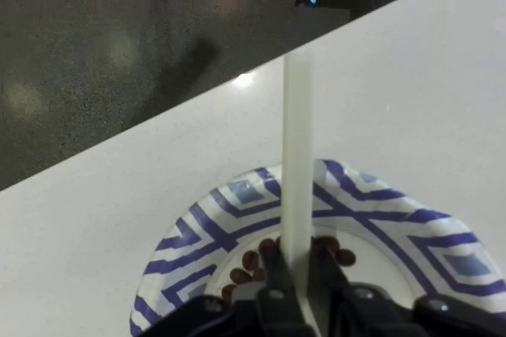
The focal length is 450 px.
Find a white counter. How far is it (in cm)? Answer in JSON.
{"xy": [37, 243], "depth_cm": 23.4}
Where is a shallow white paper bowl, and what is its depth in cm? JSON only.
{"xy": [457, 267], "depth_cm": 16.7}
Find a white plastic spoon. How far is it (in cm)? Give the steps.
Pixel: (296, 151)
Edges: (281, 188), (311, 188)
Span in pixels = 311 − 281 = 30 px
Real span ≈ 1.0 cm
Depth = focal length × real span ÷ span in pixels = 450 × 1.0 ÷ 30 = 15.0 cm
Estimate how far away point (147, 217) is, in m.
0.222
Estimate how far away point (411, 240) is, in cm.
17.5
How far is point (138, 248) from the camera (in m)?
0.223
